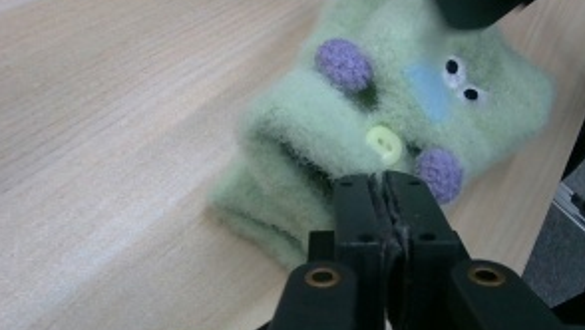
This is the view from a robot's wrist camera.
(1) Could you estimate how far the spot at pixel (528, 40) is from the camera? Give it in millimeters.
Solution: 243 millimetres
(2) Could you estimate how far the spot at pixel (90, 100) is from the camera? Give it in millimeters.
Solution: 139 millimetres
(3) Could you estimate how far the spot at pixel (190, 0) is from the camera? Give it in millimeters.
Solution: 170 millimetres
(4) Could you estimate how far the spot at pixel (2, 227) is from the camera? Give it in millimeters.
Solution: 115 millimetres
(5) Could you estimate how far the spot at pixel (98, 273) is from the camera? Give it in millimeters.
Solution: 117 millimetres
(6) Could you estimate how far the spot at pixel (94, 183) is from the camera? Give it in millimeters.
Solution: 127 millimetres
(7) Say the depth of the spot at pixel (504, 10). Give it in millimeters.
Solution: 114 millimetres
